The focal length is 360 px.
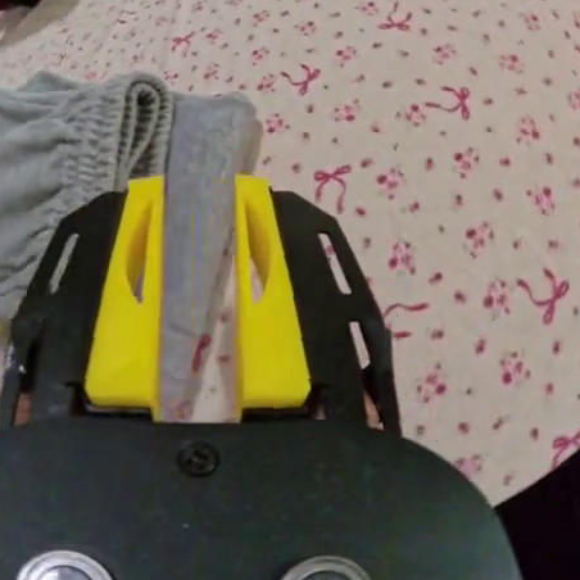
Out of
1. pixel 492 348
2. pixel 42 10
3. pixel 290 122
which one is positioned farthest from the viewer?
pixel 42 10

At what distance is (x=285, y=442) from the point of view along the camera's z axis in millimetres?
58

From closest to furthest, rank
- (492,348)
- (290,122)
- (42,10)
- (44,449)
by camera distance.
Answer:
1. (44,449)
2. (492,348)
3. (290,122)
4. (42,10)

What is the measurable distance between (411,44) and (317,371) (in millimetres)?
303

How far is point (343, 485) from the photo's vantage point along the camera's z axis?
55 mm

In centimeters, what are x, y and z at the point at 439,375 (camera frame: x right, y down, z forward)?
(9.7, 5.8, 23.0)

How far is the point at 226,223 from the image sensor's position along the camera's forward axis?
25.8 centimetres

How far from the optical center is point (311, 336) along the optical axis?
0.079 m

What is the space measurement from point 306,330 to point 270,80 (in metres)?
0.289

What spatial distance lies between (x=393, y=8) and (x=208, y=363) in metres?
0.347

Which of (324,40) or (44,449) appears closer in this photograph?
(44,449)

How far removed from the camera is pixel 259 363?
0.239 ft

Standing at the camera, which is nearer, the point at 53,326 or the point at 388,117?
the point at 53,326

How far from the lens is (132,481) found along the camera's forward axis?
0.159 ft

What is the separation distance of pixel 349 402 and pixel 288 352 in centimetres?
1.6

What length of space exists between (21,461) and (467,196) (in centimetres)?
26.8

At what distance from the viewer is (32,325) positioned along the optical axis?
6.5 centimetres

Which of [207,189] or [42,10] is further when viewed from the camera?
[42,10]

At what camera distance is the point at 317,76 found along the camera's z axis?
0.912ft

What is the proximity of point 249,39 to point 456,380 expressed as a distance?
0.349m

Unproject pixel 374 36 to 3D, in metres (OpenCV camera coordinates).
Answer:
(0.088, -0.214, 0.268)

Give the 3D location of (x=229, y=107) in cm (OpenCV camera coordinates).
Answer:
(-4.4, -14.3, 25.6)

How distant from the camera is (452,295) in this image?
23.4 centimetres
